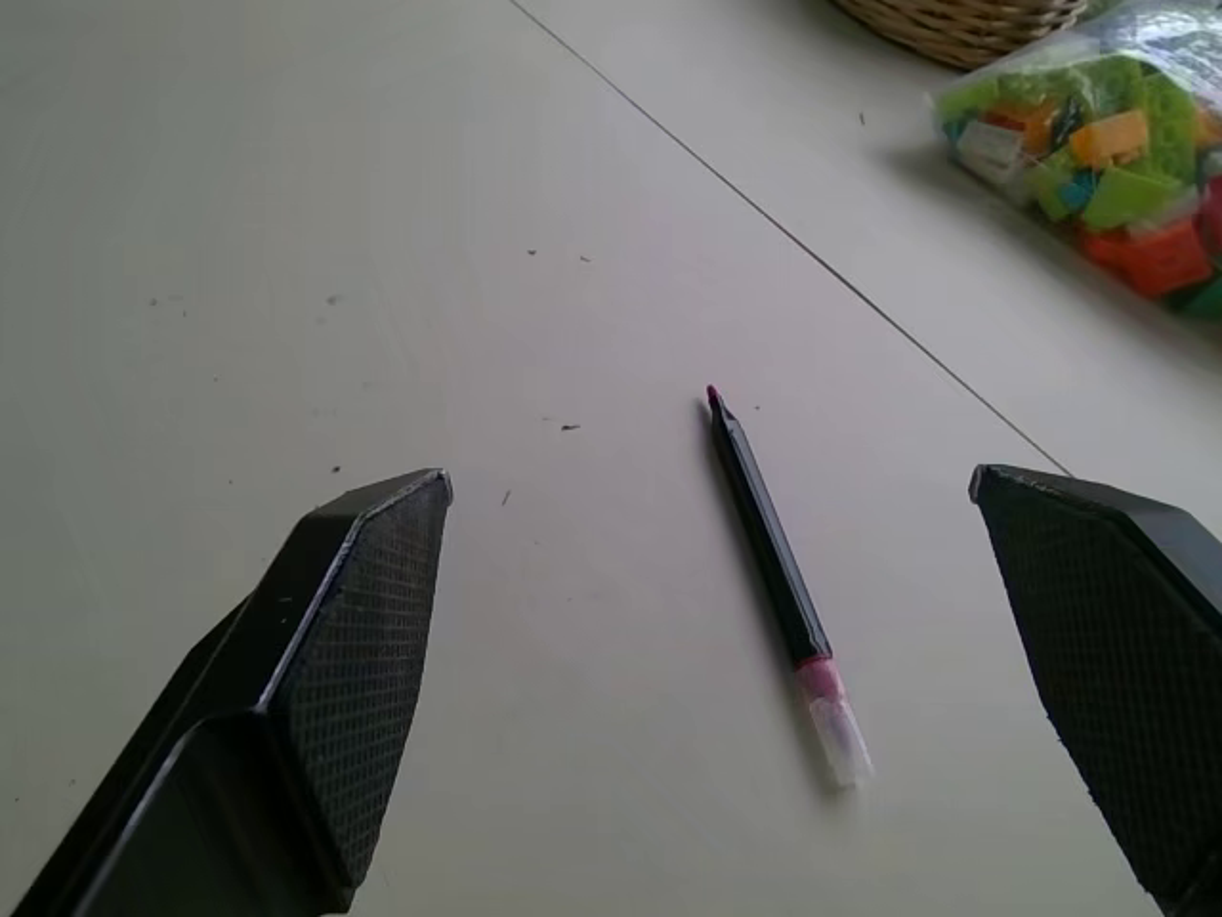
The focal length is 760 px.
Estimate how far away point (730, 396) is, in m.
0.29
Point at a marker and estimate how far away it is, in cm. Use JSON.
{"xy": [770, 556], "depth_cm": 23.2}
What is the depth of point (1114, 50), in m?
0.36
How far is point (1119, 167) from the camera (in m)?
0.36
